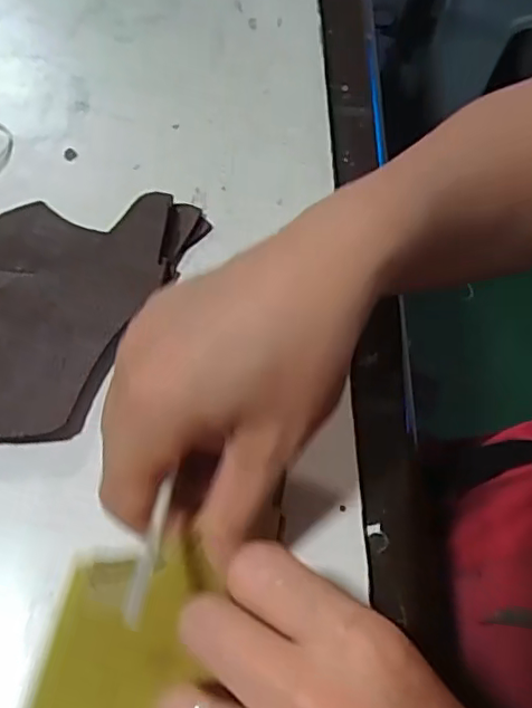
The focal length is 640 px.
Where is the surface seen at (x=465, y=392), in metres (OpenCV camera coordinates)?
(0.326, 0.063, 1.062)

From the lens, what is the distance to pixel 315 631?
18.4 cm

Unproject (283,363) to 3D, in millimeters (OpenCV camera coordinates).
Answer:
(5, 3, 205)

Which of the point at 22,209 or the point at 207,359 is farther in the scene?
the point at 22,209

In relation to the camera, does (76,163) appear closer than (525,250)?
No

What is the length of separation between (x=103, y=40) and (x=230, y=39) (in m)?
0.083

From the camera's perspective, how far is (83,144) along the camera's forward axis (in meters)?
0.367

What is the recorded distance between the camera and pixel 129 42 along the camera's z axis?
409 millimetres

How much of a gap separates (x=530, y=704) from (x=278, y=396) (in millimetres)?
203

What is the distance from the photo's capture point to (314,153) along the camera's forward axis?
37.0cm

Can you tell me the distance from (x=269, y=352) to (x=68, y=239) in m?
0.176

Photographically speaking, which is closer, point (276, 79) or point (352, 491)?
point (352, 491)

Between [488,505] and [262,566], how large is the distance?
0.228 m

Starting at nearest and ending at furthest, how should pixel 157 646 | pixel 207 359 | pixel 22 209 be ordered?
1. pixel 207 359
2. pixel 157 646
3. pixel 22 209

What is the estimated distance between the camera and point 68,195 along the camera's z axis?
346 mm

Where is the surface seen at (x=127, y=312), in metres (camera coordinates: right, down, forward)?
(-0.066, -0.020, 0.302)

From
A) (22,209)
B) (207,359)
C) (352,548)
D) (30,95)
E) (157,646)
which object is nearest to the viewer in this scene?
(207,359)

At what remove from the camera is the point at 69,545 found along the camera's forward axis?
0.259 metres

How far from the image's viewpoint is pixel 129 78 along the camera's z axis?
0.393 metres

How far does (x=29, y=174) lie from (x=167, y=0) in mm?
177

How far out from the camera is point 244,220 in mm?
344

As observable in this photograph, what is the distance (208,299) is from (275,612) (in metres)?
0.102

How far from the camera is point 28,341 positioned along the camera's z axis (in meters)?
0.293
